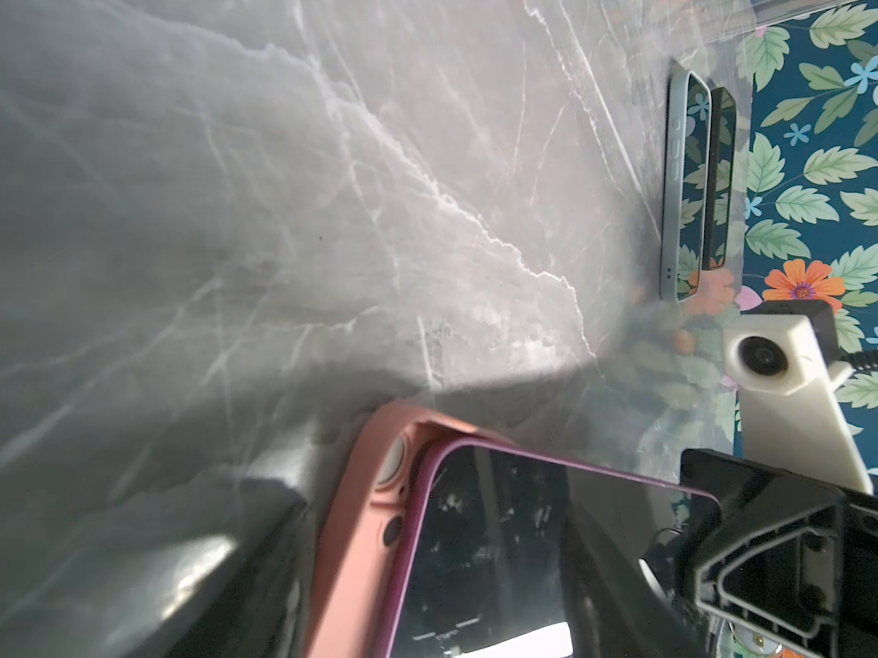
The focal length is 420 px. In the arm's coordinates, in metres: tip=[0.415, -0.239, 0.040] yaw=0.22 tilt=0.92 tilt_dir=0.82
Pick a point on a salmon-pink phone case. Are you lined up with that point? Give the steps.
Salmon-pink phone case: at (359, 537)
Spot straight below the gripper: (394, 505)
Error right in the picture ≈ -0.010 m
Error up in the picture ≈ -0.004 m
Picture right, in the arm's axes = (cos(yaw), sin(yaw)) = (cos(0.22), sin(0.22)) = (0.976, 0.218)
Picture up, in the arm's axes = (-sin(yaw), cos(yaw)) = (-0.218, 0.976)
Move = error right * picture right + error up * picture up = -0.010 * (0.976, 0.218) + (-0.004) * (-0.218, 0.976) = (-0.009, -0.006) m
Target = tip + move = (0.415, -0.239) + (-0.009, -0.006) = (0.406, -0.245) m
Distance to move = sqrt((-0.009)^2 + (-0.006)^2) = 0.011 m
Lined up (within 0.02 m)? 0.011 < 0.02, so yes
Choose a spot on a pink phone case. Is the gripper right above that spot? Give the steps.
Pink phone case: at (404, 557)
Spot straight below the gripper: (394, 505)
Error right in the picture ≈ 0.002 m
Error up in the picture ≈ -0.012 m
Picture right, in the arm's axes = (cos(yaw), sin(yaw)) = (cos(0.22), sin(0.22)) = (0.976, 0.218)
Picture up, in the arm's axes = (-sin(yaw), cos(yaw)) = (-0.218, 0.976)
Move = error right * picture right + error up * picture up = 0.002 * (0.976, 0.218) + (-0.012) * (-0.218, 0.976) = (0.005, -0.011) m
Target = tip + move = (0.415, -0.239) + (0.005, -0.011) = (0.420, -0.250) m
Distance to move = sqrt(0.005^2 + (-0.011)^2) = 0.012 m
Lined up (within 0.02 m)? 0.012 < 0.02, so yes
